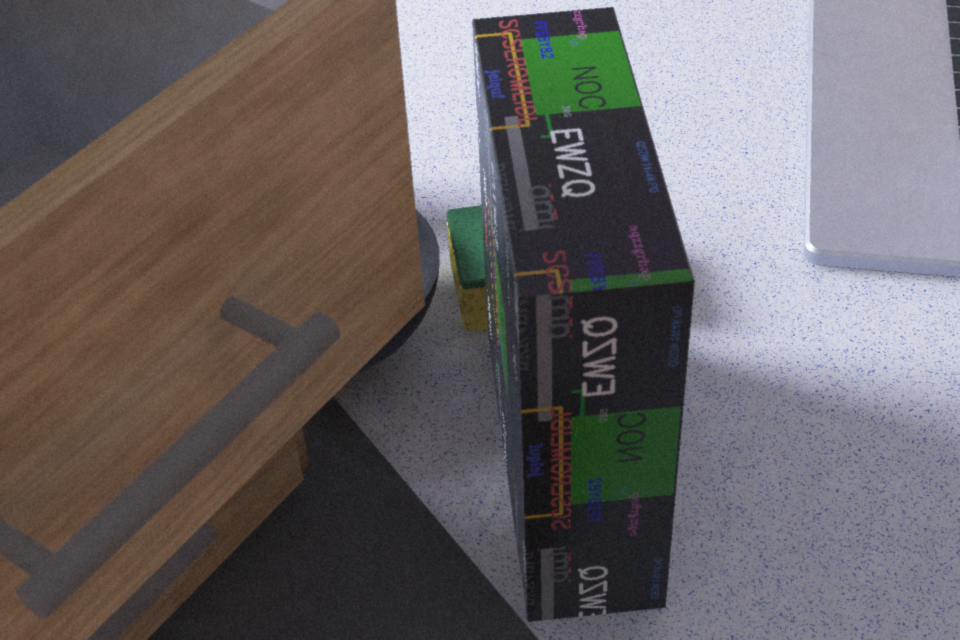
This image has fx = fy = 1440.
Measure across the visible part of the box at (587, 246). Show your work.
True size ≈ 26.6 cm
Edge pixels: (575, 10), (607, 613)
Apparent size = sqrt((607 - 575)^2 + (613 - 10)^2) = 604 px
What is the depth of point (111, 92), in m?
0.559
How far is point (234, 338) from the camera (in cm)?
44.4
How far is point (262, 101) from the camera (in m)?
0.410
